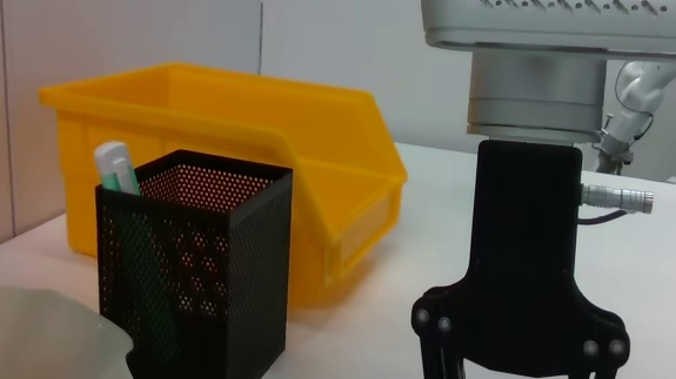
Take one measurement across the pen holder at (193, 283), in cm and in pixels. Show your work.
Actual span ≈ 9.8 cm
Opposite edges: (98, 273), (288, 273)
Span in pixels = 288 - 98 = 190 px
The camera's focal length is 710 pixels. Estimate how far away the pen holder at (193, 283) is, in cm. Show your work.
Depth = focal length × actual span / span in pixels = 710 × 9.8 / 190 = 36.6 cm
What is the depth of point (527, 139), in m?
0.238
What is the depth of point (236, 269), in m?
0.338
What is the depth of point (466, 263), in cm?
54.3
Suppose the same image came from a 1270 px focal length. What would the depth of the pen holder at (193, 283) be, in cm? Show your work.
Depth = focal length × actual span / span in pixels = 1270 × 9.8 / 190 = 65.5 cm
